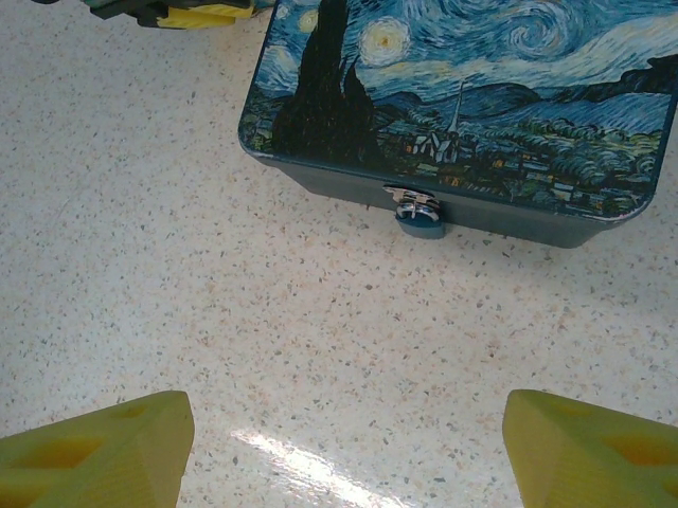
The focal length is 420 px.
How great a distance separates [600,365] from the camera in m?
0.20

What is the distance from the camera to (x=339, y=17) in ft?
0.62

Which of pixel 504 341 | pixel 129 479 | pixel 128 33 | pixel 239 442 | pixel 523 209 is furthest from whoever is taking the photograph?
pixel 128 33

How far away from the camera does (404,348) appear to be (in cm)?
23.5

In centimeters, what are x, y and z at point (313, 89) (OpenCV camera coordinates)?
(-1.3, -7.7, 18.9)

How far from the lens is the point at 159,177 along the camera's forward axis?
0.31 metres

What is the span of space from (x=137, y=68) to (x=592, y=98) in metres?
0.32

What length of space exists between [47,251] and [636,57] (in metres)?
0.40

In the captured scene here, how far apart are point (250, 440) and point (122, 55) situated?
0.32 meters

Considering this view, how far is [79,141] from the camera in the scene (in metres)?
0.34

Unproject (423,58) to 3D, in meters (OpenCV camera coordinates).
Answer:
(0.035, -0.085, 0.175)

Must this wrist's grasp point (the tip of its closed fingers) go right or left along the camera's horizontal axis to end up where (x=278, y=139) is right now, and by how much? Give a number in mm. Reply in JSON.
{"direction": "left", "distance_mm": 30}

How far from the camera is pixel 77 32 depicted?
355mm

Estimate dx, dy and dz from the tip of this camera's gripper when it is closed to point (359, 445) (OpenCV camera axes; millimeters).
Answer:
(9, 72, 142)

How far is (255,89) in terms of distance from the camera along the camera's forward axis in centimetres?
19.9

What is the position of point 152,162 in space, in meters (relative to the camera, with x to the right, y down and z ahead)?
(-0.142, -0.072, 0.310)

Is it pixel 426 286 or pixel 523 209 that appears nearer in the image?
pixel 523 209

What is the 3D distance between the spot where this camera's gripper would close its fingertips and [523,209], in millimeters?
107

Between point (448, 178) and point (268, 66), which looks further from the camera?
point (268, 66)

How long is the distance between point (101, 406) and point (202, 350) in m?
0.09

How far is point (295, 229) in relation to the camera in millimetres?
266

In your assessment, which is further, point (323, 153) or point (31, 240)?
point (31, 240)

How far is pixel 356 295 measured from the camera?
24.8 centimetres

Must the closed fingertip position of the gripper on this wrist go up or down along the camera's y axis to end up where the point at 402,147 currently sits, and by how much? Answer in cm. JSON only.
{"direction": "up", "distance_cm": 8.1}

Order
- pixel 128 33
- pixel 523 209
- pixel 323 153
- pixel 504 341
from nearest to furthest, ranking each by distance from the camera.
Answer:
1. pixel 523 209
2. pixel 323 153
3. pixel 504 341
4. pixel 128 33

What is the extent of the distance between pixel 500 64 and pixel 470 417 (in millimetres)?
172

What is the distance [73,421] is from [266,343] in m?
0.19
